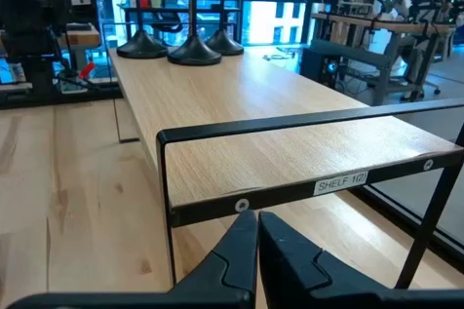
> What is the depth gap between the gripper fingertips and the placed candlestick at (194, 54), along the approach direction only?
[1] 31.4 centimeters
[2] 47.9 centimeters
1
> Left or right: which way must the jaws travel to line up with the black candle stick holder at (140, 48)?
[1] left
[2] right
1
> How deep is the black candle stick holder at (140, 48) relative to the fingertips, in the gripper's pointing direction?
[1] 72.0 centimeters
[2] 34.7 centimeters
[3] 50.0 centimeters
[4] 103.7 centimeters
2
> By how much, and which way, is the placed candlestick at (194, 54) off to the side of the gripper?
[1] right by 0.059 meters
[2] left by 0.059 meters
2
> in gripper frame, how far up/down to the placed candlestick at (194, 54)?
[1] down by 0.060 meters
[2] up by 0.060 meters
2
